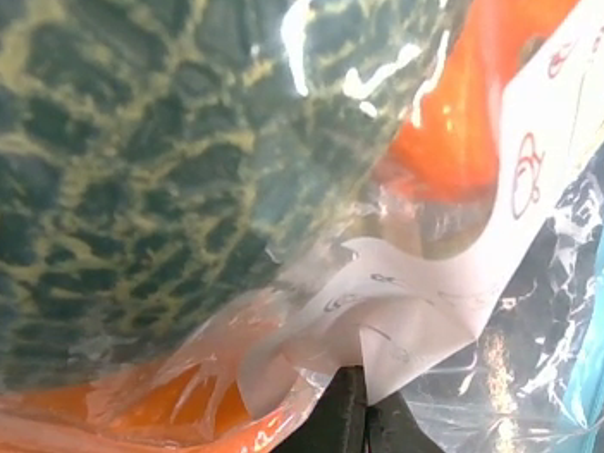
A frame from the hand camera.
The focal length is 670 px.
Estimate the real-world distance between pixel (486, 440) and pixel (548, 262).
Estimated: 75 millimeters.
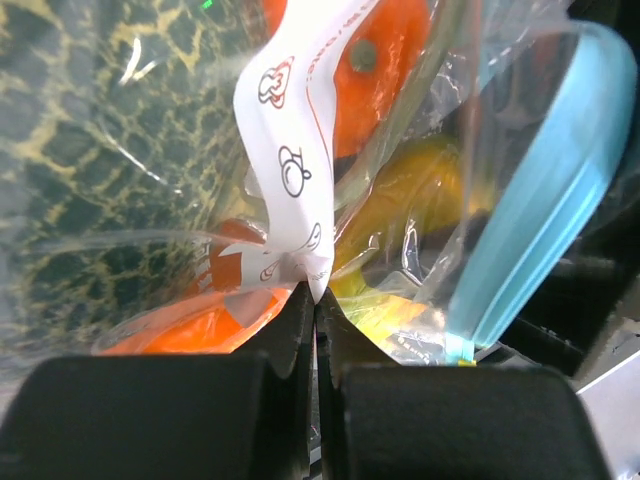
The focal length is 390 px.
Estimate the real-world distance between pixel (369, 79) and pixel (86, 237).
Estimated: 90 millimeters.
